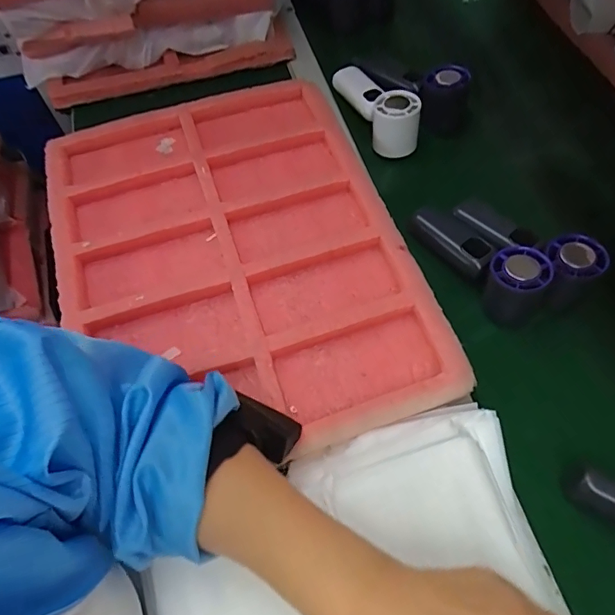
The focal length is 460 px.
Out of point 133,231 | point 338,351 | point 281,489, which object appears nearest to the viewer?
point 281,489

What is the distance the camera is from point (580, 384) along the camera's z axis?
0.507m

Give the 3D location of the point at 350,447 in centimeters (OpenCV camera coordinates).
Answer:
(3.5, 11.4, 37.0)

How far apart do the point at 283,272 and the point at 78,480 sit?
27.0 centimetres

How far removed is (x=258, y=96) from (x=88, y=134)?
8.24 inches

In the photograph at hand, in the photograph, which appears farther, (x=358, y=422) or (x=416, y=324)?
(x=416, y=324)

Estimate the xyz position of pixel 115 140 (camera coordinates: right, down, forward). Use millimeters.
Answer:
(-228, -198, 538)

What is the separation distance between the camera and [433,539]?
315 millimetres

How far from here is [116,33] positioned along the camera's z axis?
56.3cm

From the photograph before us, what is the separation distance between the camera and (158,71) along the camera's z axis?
0.621m

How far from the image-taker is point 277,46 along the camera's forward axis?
2.141 feet

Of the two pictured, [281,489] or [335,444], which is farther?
[335,444]

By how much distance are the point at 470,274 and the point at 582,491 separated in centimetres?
21.0

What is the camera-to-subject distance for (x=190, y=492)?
0.915 feet

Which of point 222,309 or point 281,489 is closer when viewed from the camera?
point 281,489

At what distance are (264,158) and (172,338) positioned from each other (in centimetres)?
24.4

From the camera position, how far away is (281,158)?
0.547 m

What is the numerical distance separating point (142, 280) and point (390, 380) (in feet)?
0.866

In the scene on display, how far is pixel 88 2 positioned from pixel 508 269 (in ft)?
1.808

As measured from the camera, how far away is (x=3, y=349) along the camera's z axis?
23.6cm

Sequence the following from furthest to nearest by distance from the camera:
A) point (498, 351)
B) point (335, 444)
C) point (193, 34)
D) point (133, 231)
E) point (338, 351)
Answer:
1. point (193, 34)
2. point (498, 351)
3. point (133, 231)
4. point (338, 351)
5. point (335, 444)

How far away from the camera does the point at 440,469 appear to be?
0.336 m

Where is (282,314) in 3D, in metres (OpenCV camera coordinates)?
(-0.024, 0.007, 0.430)
